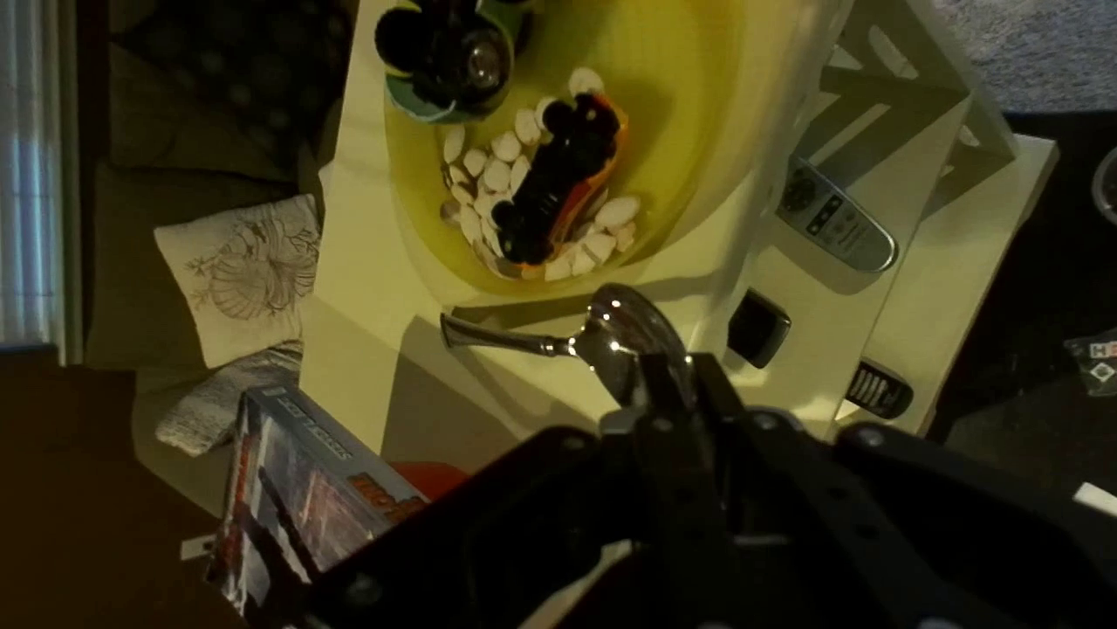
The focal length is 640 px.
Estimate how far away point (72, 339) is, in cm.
182.4
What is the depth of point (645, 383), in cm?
15.1
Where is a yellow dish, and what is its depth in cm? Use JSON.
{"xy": [661, 44], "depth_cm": 22.5}
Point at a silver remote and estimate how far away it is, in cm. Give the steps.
Pixel: (824, 215)
Edge pixels: (815, 243), (851, 200)
Size in pixels = √((851 - 815)² + (243 - 200)²) = 56 px
Real size ≈ 4.4 cm
Depth = focal length × real size / size in pixels = 640 × 4.4 / 56 = 50.3 cm
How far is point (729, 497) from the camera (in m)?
0.131
